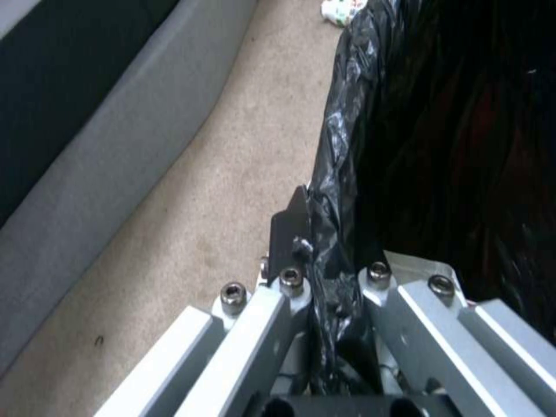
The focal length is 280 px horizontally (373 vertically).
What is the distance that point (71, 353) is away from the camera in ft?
1.768

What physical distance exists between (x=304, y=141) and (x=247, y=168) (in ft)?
0.427

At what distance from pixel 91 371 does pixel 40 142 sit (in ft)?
1.006

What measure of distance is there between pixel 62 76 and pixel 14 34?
0.071 m

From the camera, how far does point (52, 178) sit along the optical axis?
48.2 centimetres

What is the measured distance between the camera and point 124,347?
0.510 metres

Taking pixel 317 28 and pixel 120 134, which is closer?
pixel 120 134

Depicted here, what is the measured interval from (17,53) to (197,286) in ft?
1.173

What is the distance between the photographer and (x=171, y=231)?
59.3 cm

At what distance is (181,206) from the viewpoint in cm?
61.6

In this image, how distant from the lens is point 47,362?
54.4 cm

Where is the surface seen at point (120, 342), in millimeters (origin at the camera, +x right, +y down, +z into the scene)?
(-285, 175, 516)

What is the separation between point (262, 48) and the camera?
81.8cm

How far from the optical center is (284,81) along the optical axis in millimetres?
721

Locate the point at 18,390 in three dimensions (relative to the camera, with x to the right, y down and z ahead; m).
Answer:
(-0.488, 0.248, 0.537)

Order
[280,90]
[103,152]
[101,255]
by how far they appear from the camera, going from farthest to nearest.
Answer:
[280,90] → [101,255] → [103,152]

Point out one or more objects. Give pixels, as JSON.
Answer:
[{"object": "bag", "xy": [342, 174]}]
